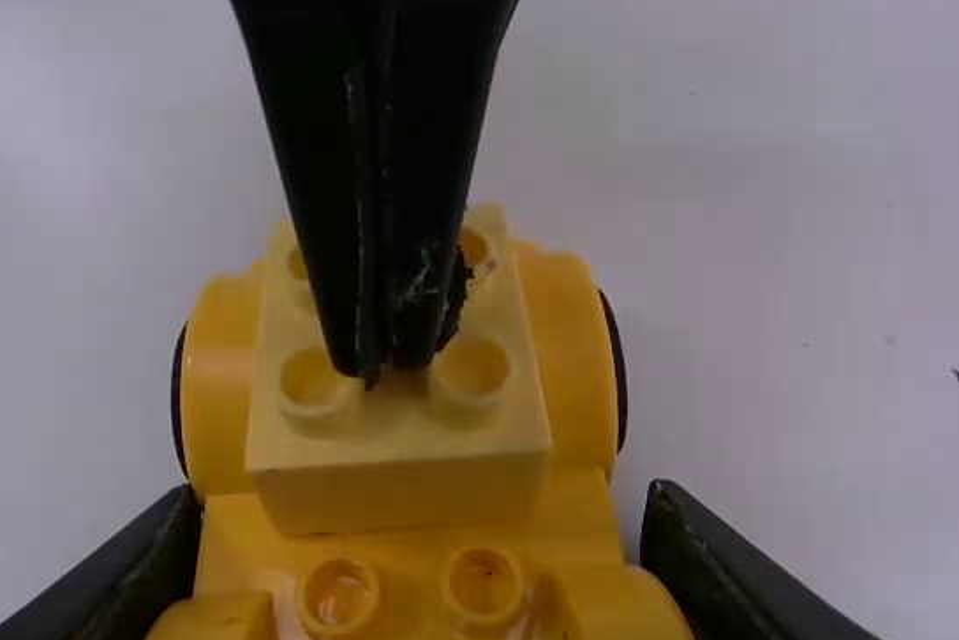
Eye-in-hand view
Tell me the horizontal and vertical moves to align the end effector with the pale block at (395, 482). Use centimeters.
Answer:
Before approaching the pale block at (395, 482), the arm must first move 0.4 cm to the left and 1.9 cm up.
